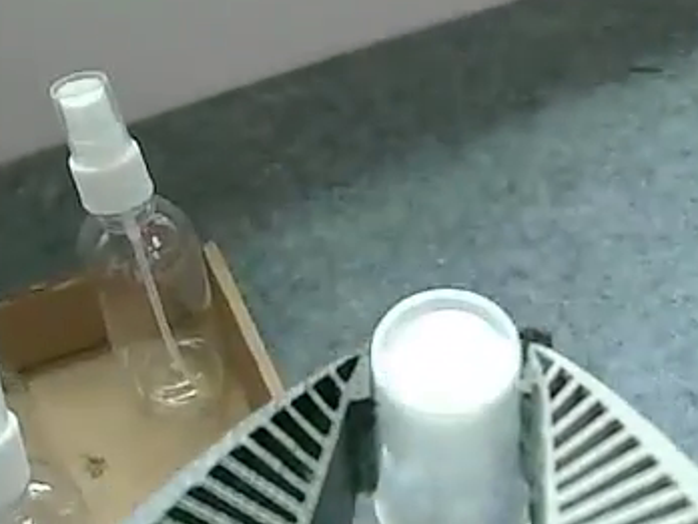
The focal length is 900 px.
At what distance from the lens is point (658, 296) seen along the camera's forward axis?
16.06 inches

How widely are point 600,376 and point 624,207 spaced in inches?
4.17

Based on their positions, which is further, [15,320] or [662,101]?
[662,101]

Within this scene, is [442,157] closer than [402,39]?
Yes

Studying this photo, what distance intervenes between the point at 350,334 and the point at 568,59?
239mm

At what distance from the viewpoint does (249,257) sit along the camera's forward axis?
1.404ft

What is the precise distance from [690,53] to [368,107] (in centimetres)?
20.1

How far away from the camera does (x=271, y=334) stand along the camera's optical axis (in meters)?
0.398

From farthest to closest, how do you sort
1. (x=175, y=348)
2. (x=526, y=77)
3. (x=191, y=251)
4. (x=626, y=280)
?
1. (x=526, y=77)
2. (x=626, y=280)
3. (x=175, y=348)
4. (x=191, y=251)

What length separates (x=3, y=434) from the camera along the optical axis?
8.79 inches

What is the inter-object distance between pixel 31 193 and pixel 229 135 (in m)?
0.102

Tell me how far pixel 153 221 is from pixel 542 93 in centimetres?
27.8

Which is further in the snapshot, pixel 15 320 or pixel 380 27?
pixel 380 27

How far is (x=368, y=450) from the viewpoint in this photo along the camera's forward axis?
0.129 m

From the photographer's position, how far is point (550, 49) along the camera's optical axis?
1.750 ft

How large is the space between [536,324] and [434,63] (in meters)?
0.195

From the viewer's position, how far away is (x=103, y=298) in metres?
0.332

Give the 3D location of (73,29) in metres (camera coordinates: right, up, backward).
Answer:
(-0.131, 0.111, -0.443)

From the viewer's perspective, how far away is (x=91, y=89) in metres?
0.278

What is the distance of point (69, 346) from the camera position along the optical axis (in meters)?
0.389

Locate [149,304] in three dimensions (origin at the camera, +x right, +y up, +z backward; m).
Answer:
(-0.070, -0.015, -0.328)

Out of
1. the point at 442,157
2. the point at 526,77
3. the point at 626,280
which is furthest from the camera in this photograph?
the point at 526,77

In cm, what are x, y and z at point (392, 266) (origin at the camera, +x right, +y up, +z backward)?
(2.0, -0.2, -42.2)
